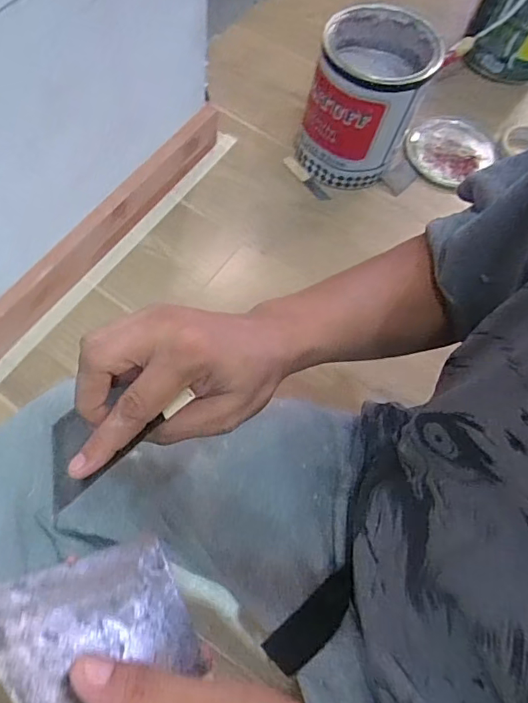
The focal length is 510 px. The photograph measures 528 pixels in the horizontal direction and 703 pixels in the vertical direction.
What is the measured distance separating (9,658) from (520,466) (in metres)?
0.28

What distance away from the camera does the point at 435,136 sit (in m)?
0.92

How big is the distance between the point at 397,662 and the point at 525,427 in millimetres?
188

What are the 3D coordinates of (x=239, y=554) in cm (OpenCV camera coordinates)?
(-2.3, 16.6, 42.8)

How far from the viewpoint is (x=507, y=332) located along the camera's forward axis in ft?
1.08

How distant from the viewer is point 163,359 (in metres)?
0.28

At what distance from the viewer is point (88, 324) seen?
27.39 inches

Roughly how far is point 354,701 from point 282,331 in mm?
278

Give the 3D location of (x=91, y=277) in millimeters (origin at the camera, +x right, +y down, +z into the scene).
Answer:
(-258, -112, 725)

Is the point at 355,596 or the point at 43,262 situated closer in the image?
the point at 355,596

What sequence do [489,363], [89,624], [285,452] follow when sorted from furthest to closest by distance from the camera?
1. [285,452]
2. [489,363]
3. [89,624]

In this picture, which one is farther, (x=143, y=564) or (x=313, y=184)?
(x=313, y=184)

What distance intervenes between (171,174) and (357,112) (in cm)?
28.5

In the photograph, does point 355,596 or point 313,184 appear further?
point 313,184

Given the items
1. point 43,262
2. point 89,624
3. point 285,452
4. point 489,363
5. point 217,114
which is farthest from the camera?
point 217,114

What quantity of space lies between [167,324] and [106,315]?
452 mm

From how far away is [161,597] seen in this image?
274mm

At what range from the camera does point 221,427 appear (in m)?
0.30

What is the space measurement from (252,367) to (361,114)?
0.55m

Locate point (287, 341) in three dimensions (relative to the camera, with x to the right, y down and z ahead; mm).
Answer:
(13, -8, 348)

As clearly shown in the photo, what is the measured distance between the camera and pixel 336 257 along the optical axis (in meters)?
0.82

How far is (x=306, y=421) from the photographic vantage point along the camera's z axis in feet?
1.75

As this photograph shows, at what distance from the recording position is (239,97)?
0.91 metres
